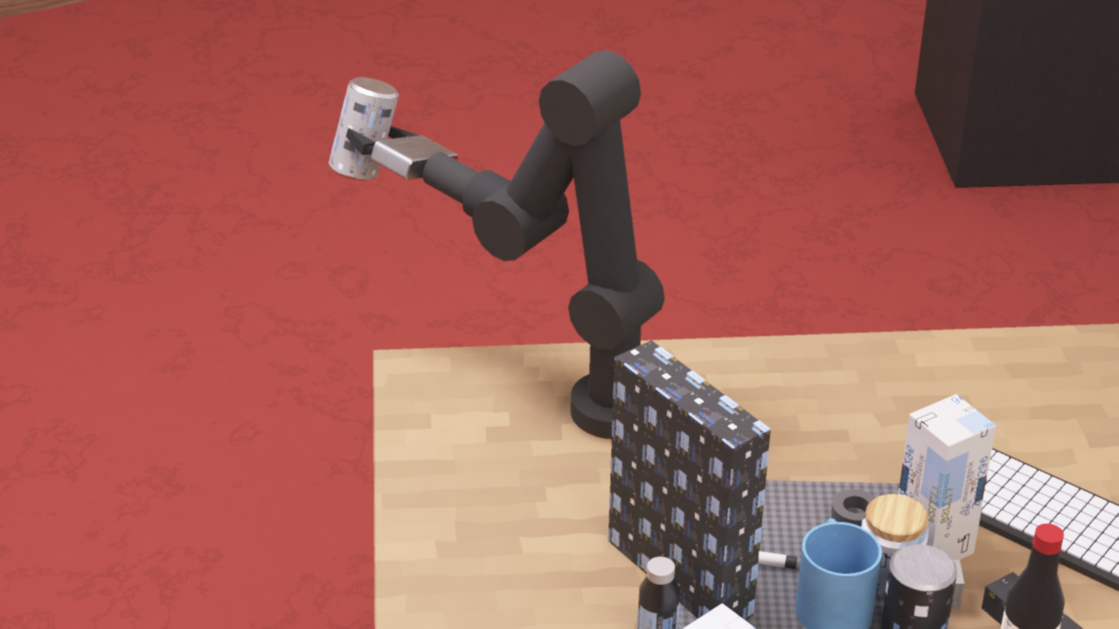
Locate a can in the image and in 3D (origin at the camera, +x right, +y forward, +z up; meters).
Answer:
[366, 120], at (-0.248, 2.660, 0.249)

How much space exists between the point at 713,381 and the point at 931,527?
17.03 inches

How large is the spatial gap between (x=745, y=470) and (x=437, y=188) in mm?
631

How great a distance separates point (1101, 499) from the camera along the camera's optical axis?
2.512 metres

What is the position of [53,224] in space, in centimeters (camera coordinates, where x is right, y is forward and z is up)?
(-102.1, 416.8, 18.3)

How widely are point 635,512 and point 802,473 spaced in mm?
285

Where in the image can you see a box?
(686, 480)

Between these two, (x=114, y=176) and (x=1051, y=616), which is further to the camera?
(x=114, y=176)

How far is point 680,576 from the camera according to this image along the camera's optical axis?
2.356 metres

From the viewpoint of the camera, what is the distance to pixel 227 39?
15.759 feet

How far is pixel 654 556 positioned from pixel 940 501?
1.093 ft

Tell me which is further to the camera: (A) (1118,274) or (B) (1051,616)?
(A) (1118,274)

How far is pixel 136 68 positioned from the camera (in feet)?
15.380

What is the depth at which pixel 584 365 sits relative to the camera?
274.4cm

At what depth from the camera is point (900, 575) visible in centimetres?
226.3

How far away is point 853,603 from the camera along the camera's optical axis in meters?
2.306

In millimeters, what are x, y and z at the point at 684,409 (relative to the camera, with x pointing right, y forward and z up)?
(134, 2226, -102)

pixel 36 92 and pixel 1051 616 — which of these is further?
pixel 36 92

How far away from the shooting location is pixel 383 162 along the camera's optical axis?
8.601ft
